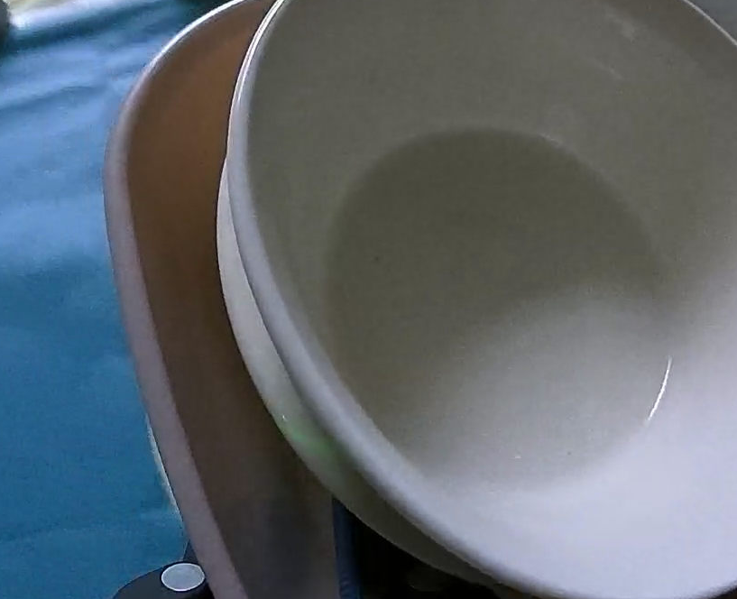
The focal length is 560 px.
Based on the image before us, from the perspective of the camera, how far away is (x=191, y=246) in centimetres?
9.5

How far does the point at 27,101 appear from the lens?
0.919ft

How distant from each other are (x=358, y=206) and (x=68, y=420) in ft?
0.60

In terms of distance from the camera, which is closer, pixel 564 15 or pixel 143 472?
pixel 564 15

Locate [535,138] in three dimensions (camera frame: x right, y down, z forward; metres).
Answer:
(0.042, -0.040, 0.130)

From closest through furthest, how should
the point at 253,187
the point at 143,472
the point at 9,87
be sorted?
the point at 253,187, the point at 143,472, the point at 9,87

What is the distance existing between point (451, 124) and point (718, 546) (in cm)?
10.3

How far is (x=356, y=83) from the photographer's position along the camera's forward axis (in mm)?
106

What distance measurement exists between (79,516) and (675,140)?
25.3 centimetres

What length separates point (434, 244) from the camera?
0.12 metres

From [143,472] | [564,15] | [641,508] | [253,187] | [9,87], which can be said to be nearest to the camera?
[253,187]

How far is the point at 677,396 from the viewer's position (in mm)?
110

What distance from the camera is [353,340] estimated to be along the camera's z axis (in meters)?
0.11

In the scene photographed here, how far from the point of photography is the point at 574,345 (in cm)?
11.6

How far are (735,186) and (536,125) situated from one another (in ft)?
0.17

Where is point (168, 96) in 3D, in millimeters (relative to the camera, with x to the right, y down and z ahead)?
(-37, -39, 96)

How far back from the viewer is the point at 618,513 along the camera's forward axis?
0.09 meters

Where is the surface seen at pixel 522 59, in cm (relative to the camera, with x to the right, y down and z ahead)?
(3.8, -5.7, 12.0)

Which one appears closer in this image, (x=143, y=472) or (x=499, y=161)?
(x=499, y=161)

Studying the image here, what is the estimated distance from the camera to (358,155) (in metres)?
0.12

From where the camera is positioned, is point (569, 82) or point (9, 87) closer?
point (569, 82)

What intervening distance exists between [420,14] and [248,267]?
7.7 centimetres

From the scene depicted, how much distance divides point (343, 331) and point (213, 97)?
54 millimetres
